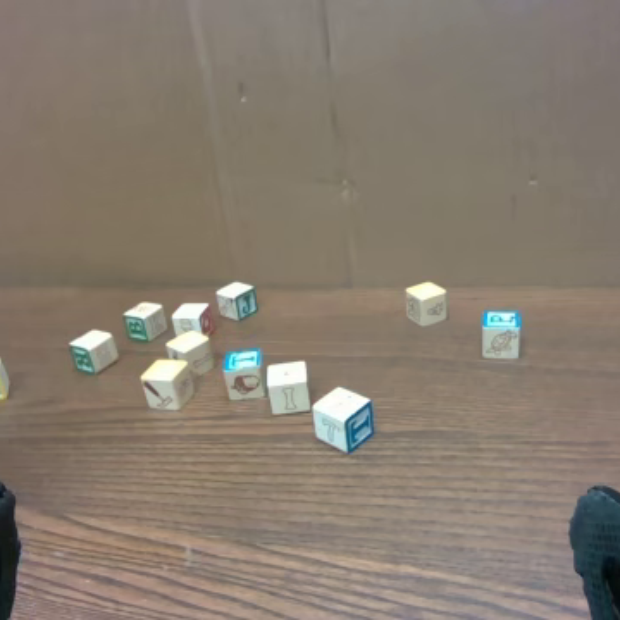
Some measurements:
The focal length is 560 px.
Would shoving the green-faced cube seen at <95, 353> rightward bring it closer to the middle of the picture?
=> yes
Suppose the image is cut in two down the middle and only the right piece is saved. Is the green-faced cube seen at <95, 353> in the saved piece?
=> no
